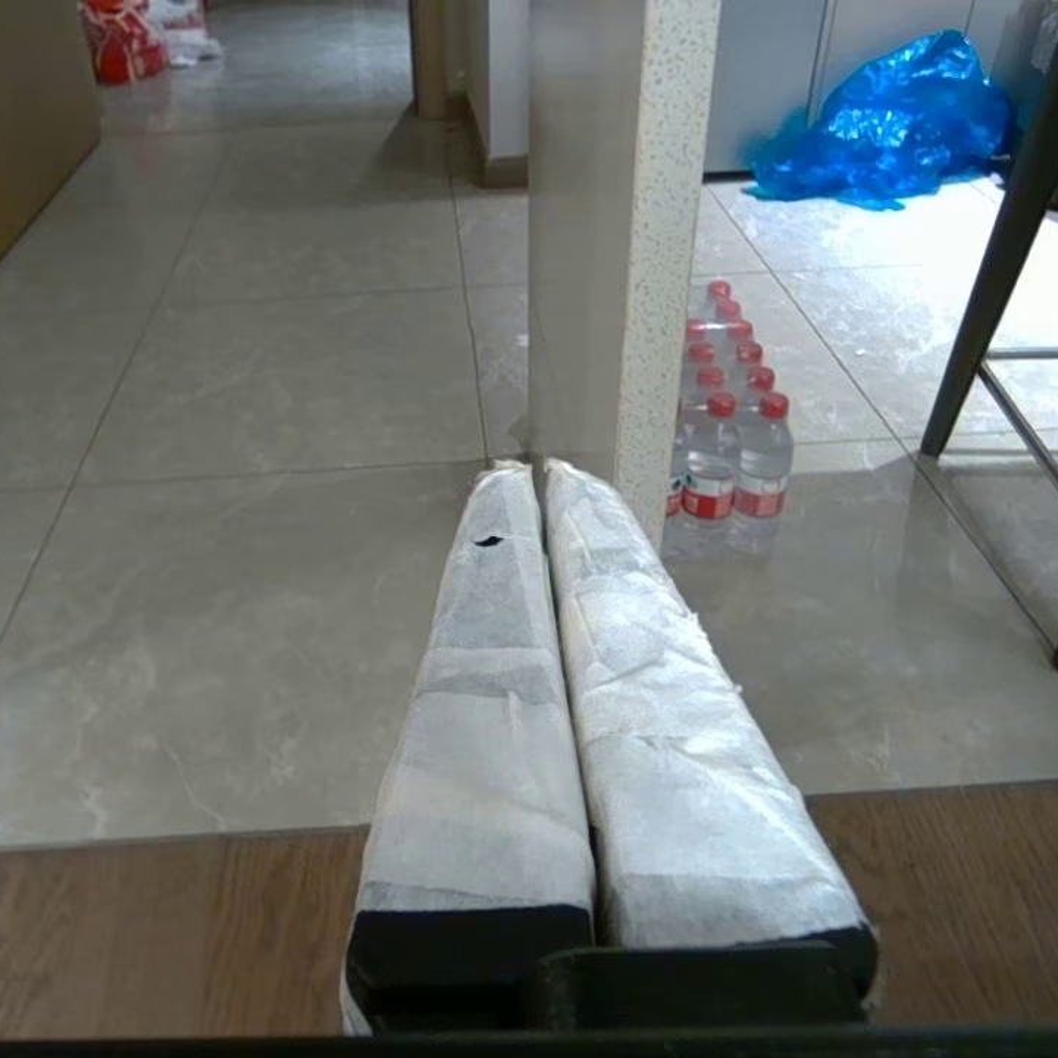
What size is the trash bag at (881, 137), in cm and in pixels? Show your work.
True size: about 57.4 cm
Edge pixels: (759, 197), (993, 83)
Apparent size = sqrt((993 - 759)^2 + (197 - 83)^2) = 260 px
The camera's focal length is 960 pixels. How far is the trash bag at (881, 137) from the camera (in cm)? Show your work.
Distance = focal length * true size / apparent size = 960 * 57.4 / 260 = 211.9 cm
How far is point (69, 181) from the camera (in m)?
2.522
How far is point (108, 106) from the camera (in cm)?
311.6
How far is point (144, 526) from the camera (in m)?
1.316
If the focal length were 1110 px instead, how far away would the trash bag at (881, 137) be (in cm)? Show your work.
Distance = focal length * true size / apparent size = 1110 * 57.4 / 260 = 245.1 cm
